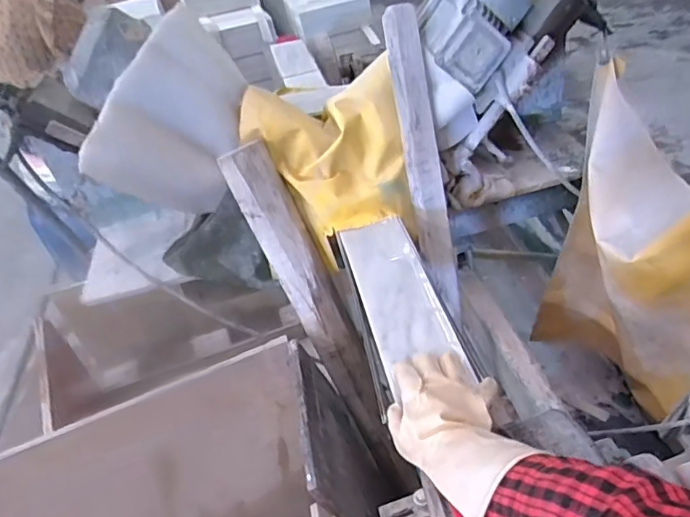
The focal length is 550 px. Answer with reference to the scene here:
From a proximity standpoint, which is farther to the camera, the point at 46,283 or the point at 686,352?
the point at 46,283

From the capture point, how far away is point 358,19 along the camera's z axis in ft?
7.371

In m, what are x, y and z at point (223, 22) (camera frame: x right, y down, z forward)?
(-0.448, -0.889, 2.233)

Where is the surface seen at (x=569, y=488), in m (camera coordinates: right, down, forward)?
(0.149, 0.153, 0.336)

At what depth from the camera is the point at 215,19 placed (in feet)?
7.398

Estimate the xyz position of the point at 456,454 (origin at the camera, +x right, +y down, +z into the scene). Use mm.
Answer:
(100, 176, 468)

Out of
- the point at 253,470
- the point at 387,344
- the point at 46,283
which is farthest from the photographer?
the point at 46,283

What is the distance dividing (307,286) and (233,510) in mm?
535

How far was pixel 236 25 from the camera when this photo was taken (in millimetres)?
2209

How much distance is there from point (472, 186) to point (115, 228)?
2.377ft

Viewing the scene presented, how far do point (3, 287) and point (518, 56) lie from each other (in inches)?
86.95

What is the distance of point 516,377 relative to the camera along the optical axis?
3.243ft

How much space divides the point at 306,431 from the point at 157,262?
0.462 meters

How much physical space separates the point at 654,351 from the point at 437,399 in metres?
0.652

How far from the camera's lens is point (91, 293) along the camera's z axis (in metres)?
1.024

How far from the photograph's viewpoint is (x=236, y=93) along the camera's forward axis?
969mm

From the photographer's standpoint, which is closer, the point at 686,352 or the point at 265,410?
the point at 686,352

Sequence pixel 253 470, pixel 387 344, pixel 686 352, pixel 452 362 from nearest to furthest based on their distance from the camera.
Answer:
pixel 452 362 < pixel 387 344 < pixel 686 352 < pixel 253 470

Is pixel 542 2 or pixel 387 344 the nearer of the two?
pixel 387 344

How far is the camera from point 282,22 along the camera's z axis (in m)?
2.560

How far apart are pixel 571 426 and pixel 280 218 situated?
0.565 m

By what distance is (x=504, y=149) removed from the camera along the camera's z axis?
3.692 ft

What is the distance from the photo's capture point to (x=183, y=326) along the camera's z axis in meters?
1.766
